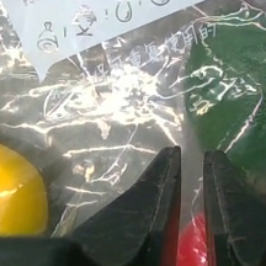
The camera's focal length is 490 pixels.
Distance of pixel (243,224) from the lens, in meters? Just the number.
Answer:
0.086
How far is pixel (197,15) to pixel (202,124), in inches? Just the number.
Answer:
1.8
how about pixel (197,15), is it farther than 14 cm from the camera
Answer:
Yes.
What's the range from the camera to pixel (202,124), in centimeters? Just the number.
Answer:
19.7
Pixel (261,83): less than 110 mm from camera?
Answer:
No.
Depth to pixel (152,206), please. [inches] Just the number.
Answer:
3.9
